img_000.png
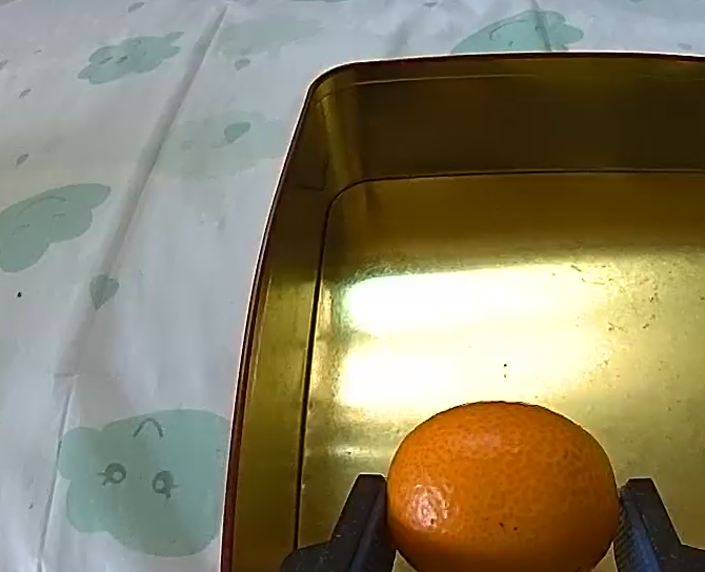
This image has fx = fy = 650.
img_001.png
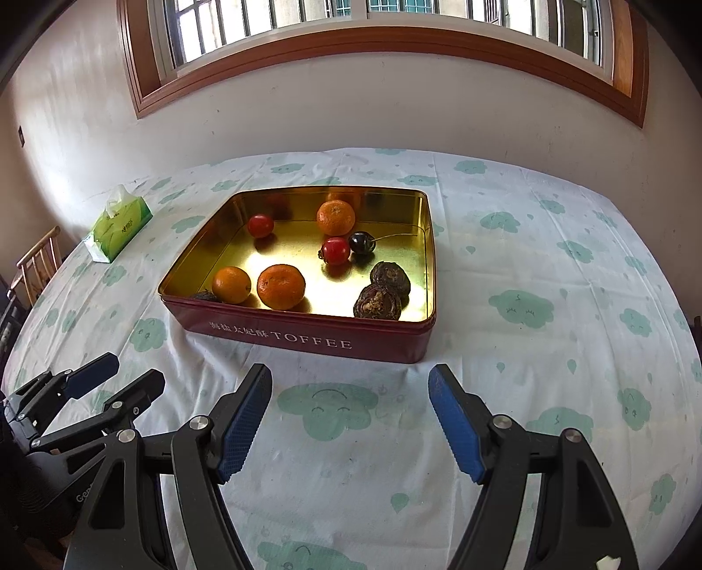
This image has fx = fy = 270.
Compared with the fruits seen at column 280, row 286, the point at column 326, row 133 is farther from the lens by 37 cm.
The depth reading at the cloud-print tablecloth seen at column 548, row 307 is 22 cm.
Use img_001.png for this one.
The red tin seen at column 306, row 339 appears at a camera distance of 19 cm.
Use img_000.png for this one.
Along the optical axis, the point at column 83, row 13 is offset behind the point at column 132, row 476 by 22 cm.
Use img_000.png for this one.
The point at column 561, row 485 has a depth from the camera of 9 cm.
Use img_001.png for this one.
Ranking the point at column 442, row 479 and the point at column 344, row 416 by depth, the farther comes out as the point at column 344, row 416.
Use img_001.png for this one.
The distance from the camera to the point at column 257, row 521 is 12 cm.
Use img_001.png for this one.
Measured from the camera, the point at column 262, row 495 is 14 cm away.
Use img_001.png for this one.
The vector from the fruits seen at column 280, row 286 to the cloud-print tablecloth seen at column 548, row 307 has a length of 26 cm.
